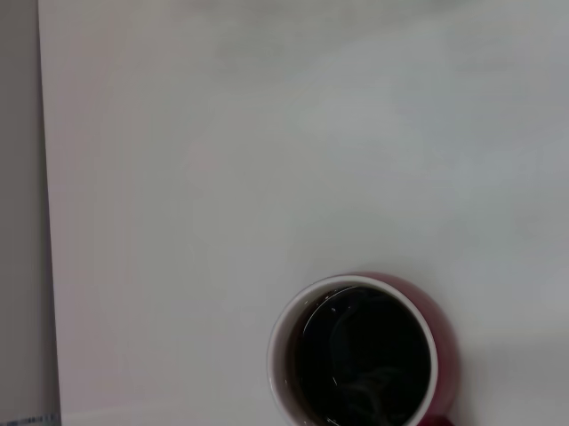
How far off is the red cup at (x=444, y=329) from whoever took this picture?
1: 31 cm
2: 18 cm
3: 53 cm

1

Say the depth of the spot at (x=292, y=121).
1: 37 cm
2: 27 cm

1

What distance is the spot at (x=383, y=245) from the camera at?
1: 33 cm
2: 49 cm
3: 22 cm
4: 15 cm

1

